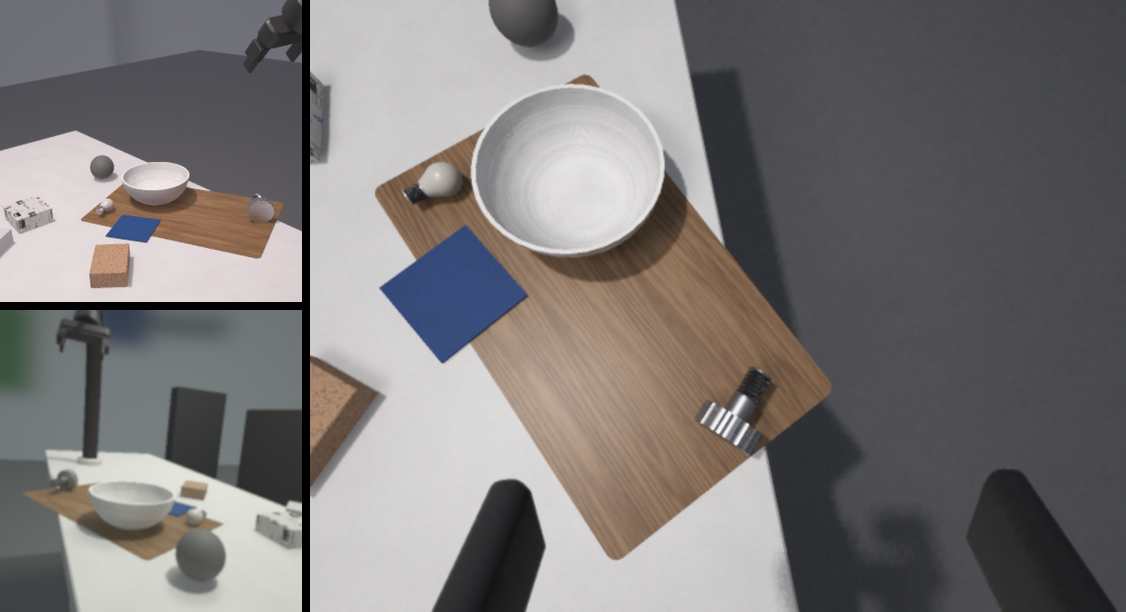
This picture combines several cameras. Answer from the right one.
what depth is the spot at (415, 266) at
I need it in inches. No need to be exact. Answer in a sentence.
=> The camera sees the spot at (415, 266) at a depth of 16 inches.
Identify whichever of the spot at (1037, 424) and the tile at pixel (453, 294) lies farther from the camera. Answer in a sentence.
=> Of the pair the spot at (1037, 424) and the tile at pixel (453, 294), the one farther out is the spot at (1037, 424).
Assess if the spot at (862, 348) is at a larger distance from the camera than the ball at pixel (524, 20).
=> Yes.
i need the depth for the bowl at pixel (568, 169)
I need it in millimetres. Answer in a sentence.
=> The z-distance from the camera to the bowl at pixel (568, 169) is 441 millimetres.
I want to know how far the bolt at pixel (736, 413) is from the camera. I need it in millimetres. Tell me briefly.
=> The depth of the bolt at pixel (736, 413) is 367 millimetres.
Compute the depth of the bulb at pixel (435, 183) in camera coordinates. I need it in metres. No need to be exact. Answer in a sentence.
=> The bulb at pixel (435, 183) appears at a camera distance of 0.41 metres.
